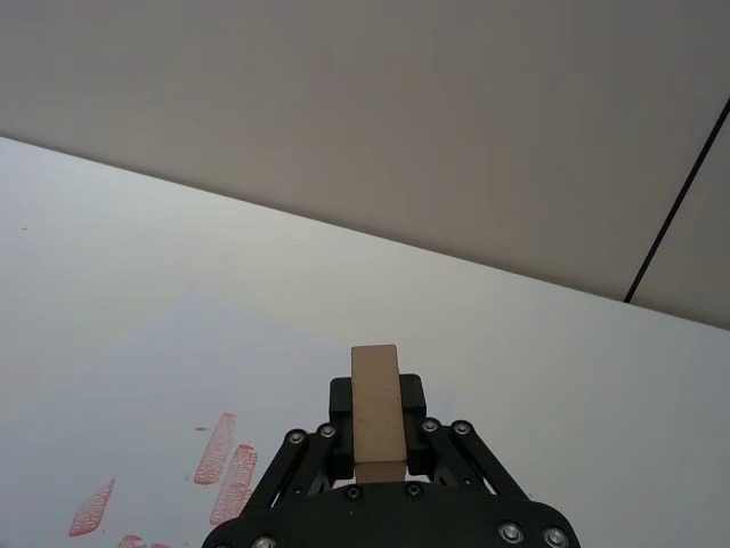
**Question:** Say the depth of the stamp located at (x=376, y=394). (Unit: millimeters) Format: JSON
**Answer:** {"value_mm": 158}

**Question:** Which sits in front relative to the camera, the surface at (x=723, y=372) or the surface at (x=272, y=419)? Format: JSON
**Answer:** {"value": "surface at (x=272, y=419)"}

**Question:** Given the surface at (x=22, y=198) and the surface at (x=601, y=432), return the one farther from the camera. Format: JSON
**Answer:** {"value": "surface at (x=22, y=198)"}

**Question:** distance camera the surface at (x=211, y=301)
(Unit: millimeters) Format: JSON
**Answer:** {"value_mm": 337}

**Question:** How far away does the surface at (x=583, y=41) sit from the point where this was shot in millimeters? Format: JSON
**Answer:** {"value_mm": 303}

**Question:** At what distance from the camera does the surface at (x=489, y=304) appear in millimeters? Format: JSON
**Answer:** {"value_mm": 366}

